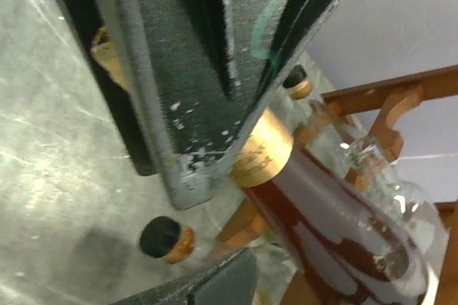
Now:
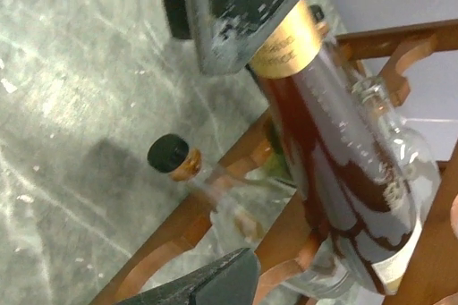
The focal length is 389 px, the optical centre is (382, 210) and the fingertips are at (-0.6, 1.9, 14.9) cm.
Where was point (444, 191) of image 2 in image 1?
[453, 250]
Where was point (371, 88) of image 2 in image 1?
[365, 149]
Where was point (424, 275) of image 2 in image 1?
out of view
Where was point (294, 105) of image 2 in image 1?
[279, 204]
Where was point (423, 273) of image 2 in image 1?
out of view
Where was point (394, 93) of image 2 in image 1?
[388, 149]
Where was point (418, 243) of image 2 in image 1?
out of view
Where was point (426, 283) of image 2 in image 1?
out of view
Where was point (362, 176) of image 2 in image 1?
[361, 250]
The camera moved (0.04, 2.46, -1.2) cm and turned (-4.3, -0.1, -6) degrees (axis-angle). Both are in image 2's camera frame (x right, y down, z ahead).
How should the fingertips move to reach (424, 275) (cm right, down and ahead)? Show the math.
Match in image 1: out of view, so can't triangulate
Estimated depth ≈ 21.5 cm
Right of the camera = (x - centre x) · depth / focal length = (424 - 382) · 21.5 / 389 = 2.3 cm
Down from the camera = (y - centre y) · depth / focal length = (275 - 210) · 21.5 / 389 = 3.6 cm
From the fingertips = (right, down, depth) - fingertips = (2.3, 3.6, 21.5) - (-0.6, 1.9, 14.9) = (2.9, 1.7, 6.6) cm
Is that point where the fingertips would close? no
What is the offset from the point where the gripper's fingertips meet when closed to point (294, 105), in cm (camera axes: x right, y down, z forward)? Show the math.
Match in image 1: (279, 204)
Lens distortion: small
Corrected for the turn = (279, 204) rotated by (4.3, 0.1, 6) degrees = (282, 164)
Shift in y = 164 - 105 = 59 px
Pixels from centre = 164 - 210 = -46 px
Depth = (focal length · move down - pixels from centre · move ahead) / shift = (389 · 2.46 - (-46) · (-1.2)) / 59 = (956.94 - 55.2) / 59 = 901.74 / 59 = 15.3 cm
Right of the camera = (x - centre x) · depth / focal length = (294 - 382) · 15.3 / 389 = -3.5 cm
Down from the camera = (y - centre y) · depth / focal length = (105 - 210) · 15.3 / 389 = -4.1 cm
From the fingertips = (right, down, depth) - fingertips = (-3.5, -4.1, 15.3) - (-0.6, 1.9, 14.9) = (-2.9, -6.0, 0.4) cm
Is that point where the fingertips would close? no
